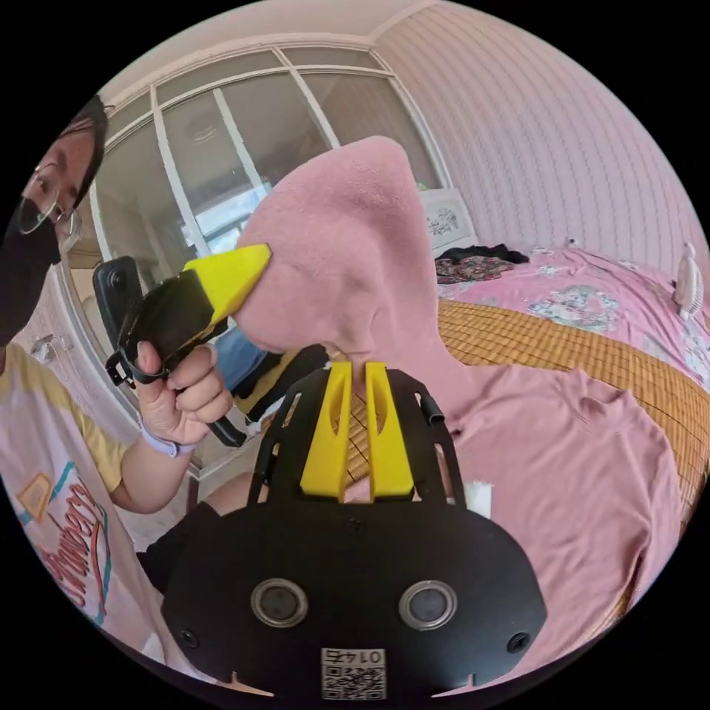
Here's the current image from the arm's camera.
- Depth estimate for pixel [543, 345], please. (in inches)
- approximately 15.5 in
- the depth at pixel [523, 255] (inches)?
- approximately 34.8 in
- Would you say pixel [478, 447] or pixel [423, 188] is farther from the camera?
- pixel [423, 188]
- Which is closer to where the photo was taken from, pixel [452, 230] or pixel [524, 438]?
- pixel [524, 438]
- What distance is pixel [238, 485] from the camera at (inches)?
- approximately 13.4 in
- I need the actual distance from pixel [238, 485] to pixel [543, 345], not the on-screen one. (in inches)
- approximately 30.2 in
